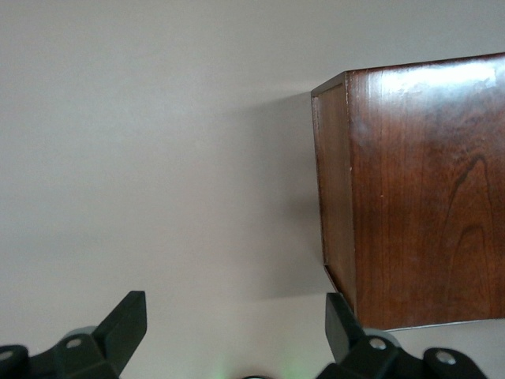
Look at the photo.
### How far does the wooden box located at (418, 190) sit to either side of the jaws? Reply in plain English.
21.2 cm right to line up with the wooden box located at (418, 190).

### What is the depth gap between the gripper fingertips and the wooden box located at (418, 190), along the approach direction only? Tell me briefly.
About 21.7 cm along the axis.

### To aim straight at the wooden box located at (418, 190), how far up or down in the gripper's own frame should the gripper travel? Tell me briefly.
Target offset 4.6 cm up.

